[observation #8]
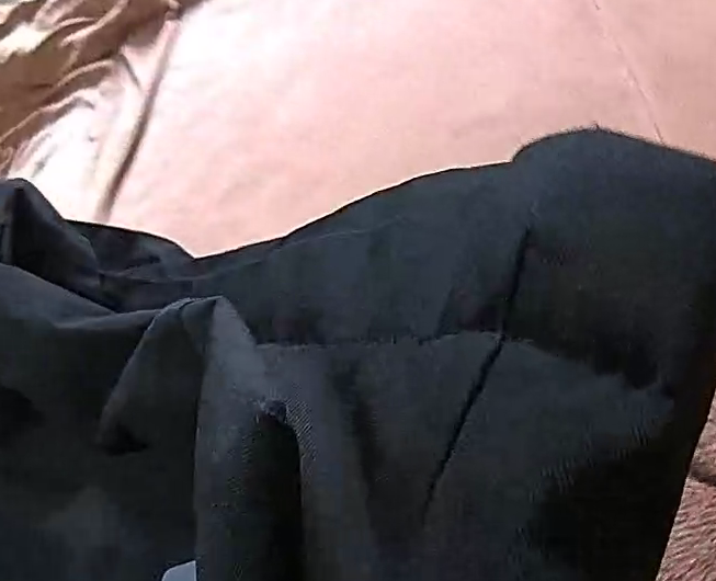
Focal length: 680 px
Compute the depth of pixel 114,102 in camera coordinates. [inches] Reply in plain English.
Maybe 22.0 in.
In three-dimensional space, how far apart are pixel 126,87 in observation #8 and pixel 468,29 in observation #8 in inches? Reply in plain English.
15.1 in or so.
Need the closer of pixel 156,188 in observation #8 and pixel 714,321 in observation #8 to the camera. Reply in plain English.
Looks like pixel 714,321 in observation #8.
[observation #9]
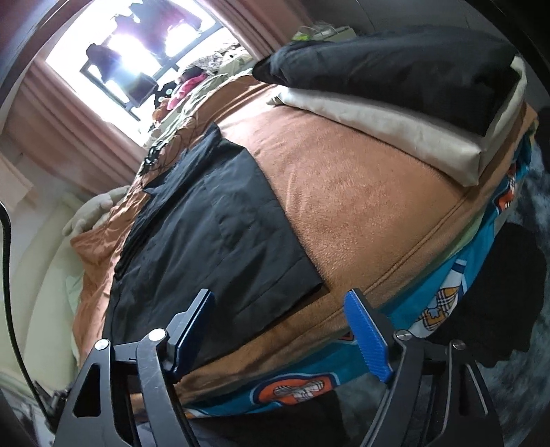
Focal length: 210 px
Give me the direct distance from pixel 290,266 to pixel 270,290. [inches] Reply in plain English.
0.9 in or so.
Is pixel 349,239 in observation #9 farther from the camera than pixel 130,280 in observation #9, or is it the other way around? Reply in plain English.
Farther: pixel 130,280 in observation #9
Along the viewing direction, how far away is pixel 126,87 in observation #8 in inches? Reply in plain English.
Depth: 22.0 in.
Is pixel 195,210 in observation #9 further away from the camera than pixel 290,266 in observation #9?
yep
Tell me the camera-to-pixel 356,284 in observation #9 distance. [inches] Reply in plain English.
Roughly 5.1 in.
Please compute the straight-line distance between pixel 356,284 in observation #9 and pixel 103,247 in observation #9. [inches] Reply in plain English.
The distance is about 46.5 in.
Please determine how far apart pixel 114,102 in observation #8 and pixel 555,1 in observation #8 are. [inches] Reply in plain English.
About 16.9 in apart.
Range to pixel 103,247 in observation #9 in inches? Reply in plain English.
The camera is 32.4 in from pixel 103,247 in observation #9.
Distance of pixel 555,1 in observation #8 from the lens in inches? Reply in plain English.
Roughly 9.9 in from the viewpoint.
